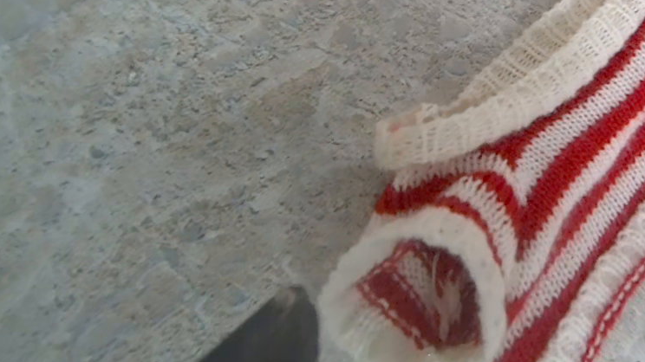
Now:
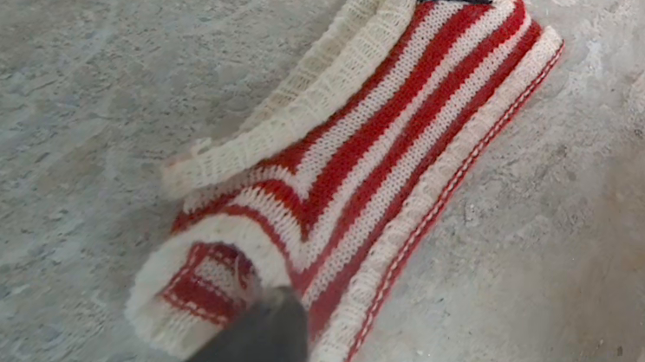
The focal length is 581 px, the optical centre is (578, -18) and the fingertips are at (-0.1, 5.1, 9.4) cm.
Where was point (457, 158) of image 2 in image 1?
out of view
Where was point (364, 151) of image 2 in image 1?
[589, 159]
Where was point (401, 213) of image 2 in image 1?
[616, 247]
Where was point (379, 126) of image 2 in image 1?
[606, 132]
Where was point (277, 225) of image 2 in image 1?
[496, 235]
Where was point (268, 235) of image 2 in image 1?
[490, 249]
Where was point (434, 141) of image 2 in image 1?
out of view
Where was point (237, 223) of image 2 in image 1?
[462, 226]
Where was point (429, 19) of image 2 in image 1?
out of view
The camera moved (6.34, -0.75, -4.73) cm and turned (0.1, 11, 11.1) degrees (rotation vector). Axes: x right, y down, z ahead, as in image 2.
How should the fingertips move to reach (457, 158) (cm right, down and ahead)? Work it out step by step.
Match in image 1: out of view, so can't triangulate
Depth by eye ≈ 25.7 cm
Right of the camera ≈ -5.3 cm
Down from the camera ≈ 7.2 cm
From the fingertips = (right, down, depth) - fingertips = (-5.3, 7.2, 25.7) - (-0.1, 5.1, 9.4) = (-5.2, 2.1, 16.3) cm
Would closing now pinch that exact spot? no
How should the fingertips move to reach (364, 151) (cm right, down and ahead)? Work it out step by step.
Match in image 1: (589, 159)
Lens distortion: small
Corrected for the turn = (589, 159) rotated by (-0.1, -11, -11.1) degrees = (512, 167)
Shift in x = 512 - 364 = 148 px
Pixels from centre = 512 - 578 = -66 px
Depth = (focal length · move right - pixels from centre · move ahead) / shift = (581 · 6.34 - (-66) · (-4.73)) / 148 = (3683.54 - 312.18) / 148 = 3371.36 / 148 = 22.8 cm
Right of the camera ≈ -8.3 cm
Down from the camera ≈ 6.1 cm
From the fingertips = (right, down, depth) - fingertips = (-8.3, 6.1, 22.8) - (-0.1, 5.1, 9.4) = (-8.2, 1.0, 13.4) cm
Would closing now pinch that exact spot? no
